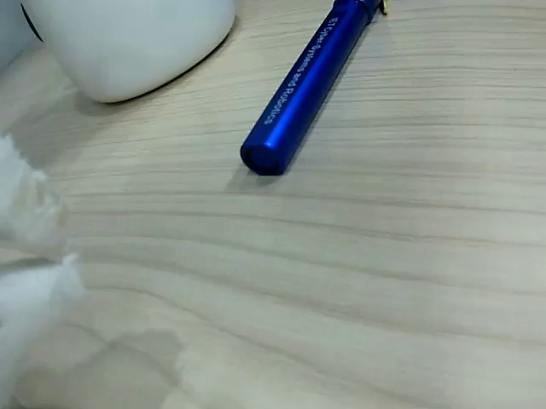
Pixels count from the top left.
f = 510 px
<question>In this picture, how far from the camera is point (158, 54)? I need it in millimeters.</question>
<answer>approx. 170mm</answer>
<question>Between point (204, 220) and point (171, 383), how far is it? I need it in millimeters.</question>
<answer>approx. 43mm</answer>
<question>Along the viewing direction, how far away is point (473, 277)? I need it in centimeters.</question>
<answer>approx. 8.3cm</answer>
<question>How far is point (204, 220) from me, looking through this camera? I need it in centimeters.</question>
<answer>approx. 12.0cm</answer>
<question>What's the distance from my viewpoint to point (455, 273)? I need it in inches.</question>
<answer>approx. 3.3in</answer>
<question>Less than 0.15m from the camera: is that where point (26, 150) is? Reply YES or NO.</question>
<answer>NO</answer>
